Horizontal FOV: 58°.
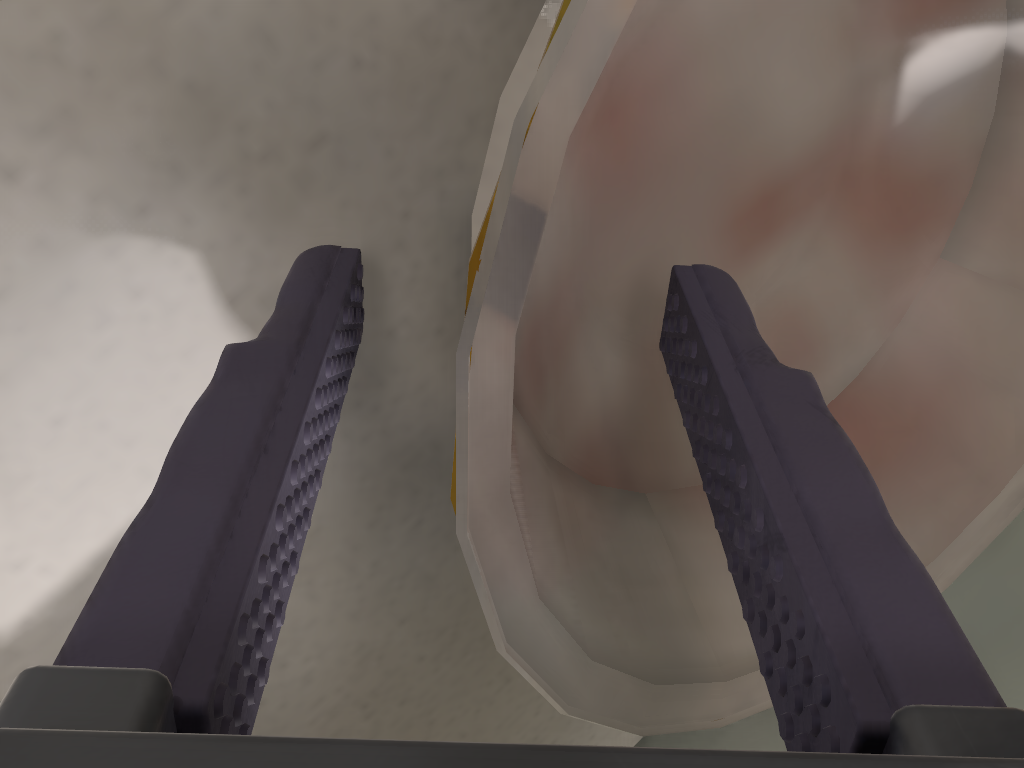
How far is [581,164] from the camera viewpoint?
20.3 cm

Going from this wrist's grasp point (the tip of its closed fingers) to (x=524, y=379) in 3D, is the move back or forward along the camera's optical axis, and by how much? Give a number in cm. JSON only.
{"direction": "forward", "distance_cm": 3.4}

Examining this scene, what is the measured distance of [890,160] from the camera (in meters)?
0.256

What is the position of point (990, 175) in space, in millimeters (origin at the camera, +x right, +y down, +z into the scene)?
(135, -59, 259)

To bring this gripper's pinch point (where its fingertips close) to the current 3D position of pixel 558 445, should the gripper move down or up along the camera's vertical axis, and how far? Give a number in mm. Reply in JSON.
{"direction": "down", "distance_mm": 30}

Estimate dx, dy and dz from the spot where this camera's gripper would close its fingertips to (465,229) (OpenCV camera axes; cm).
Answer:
(-1.1, -1.8, 3.1)

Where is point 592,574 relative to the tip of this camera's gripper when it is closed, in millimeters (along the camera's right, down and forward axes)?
(17, 57, 33)

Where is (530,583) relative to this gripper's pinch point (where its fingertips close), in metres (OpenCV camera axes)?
(0.003, 0.050, -0.011)

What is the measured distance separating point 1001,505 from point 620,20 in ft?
0.700

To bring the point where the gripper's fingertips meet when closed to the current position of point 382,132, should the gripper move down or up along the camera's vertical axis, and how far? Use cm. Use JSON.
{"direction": "up", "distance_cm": 3.3}

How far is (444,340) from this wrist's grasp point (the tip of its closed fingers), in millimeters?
46

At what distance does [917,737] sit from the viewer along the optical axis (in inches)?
2.99

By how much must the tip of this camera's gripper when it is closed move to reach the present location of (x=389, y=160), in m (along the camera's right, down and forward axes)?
(-0.025, -0.028, 0.013)

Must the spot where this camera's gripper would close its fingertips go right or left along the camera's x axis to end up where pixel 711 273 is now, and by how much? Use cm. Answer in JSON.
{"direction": "right", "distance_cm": 3.4}

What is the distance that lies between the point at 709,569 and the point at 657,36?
0.131 metres

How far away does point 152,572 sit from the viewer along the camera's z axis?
8.8cm

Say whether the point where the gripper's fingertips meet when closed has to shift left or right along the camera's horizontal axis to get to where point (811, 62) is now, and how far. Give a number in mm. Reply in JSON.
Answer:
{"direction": "right", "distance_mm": 74}

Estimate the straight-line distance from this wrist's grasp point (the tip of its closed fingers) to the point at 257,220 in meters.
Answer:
0.050

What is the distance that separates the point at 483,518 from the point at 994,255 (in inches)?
7.81

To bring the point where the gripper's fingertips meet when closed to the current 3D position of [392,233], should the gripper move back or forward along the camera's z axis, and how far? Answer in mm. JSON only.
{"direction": "forward", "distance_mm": 21}
